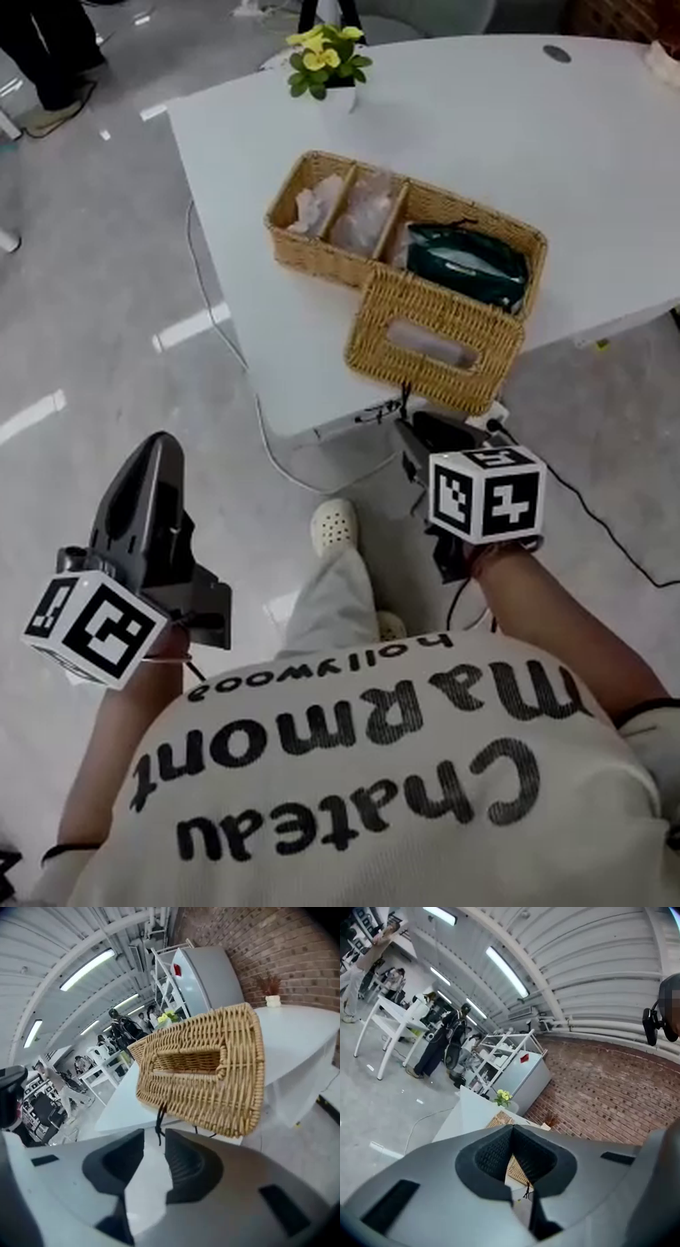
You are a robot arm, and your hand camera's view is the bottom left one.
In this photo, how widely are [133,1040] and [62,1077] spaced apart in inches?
104.60

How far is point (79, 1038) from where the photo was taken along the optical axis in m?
3.70

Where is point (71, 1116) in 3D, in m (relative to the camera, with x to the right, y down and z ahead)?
(-2.852, 1.182, 2.035)

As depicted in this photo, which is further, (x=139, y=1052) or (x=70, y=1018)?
(x=70, y=1018)

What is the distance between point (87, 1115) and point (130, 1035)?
6.627 feet

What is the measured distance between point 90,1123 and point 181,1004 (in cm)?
261.2

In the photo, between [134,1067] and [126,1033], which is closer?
[134,1067]

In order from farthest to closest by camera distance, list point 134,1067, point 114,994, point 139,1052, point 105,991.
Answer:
point 114,994
point 105,991
point 134,1067
point 139,1052

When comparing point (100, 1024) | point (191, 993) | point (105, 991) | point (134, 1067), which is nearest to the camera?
point (134, 1067)

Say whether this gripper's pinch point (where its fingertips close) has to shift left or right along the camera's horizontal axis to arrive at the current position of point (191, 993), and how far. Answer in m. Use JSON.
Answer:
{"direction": "right", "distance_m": 0.300}

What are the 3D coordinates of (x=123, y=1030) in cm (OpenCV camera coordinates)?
(-80.8, -85.2, 159.7)

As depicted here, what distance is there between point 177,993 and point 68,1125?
3.70 metres

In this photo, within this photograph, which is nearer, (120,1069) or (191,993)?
(191,993)

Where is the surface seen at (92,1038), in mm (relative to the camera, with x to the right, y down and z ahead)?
(-3793, -1956, 3981)

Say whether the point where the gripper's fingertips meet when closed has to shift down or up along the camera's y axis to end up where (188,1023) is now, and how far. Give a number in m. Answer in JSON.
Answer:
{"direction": "up", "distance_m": 0.130}

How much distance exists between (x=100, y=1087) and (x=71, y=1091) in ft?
3.24

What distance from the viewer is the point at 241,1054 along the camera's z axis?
88 mm

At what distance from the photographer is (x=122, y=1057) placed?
1.91 metres

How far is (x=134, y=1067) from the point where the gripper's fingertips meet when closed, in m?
0.36

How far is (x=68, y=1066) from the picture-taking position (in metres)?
3.82

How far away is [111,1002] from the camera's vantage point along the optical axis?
11.218 feet

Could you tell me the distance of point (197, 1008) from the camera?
1075 mm

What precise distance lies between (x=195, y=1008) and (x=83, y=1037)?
544.7cm

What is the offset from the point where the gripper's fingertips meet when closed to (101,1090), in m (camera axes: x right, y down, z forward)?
(-2.137, 0.359, 2.658)

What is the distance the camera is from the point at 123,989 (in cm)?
292.3

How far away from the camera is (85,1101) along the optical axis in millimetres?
2547

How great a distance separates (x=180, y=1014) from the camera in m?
1.84
